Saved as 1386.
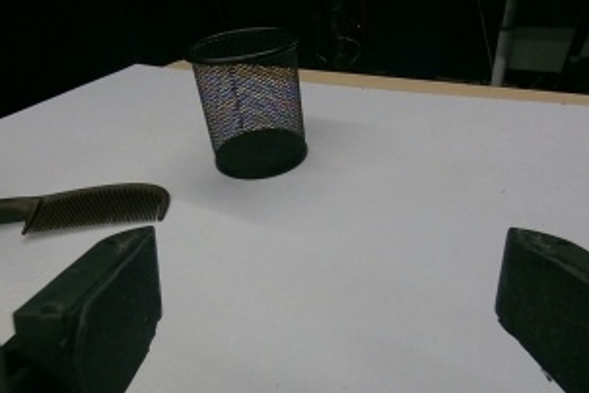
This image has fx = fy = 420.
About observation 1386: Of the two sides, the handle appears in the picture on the left.
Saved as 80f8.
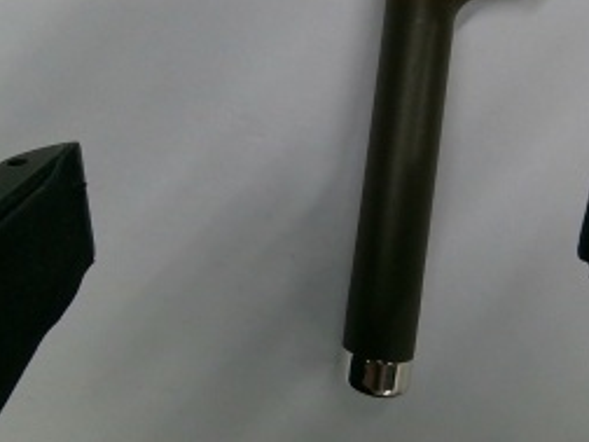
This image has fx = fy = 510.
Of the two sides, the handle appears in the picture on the right.
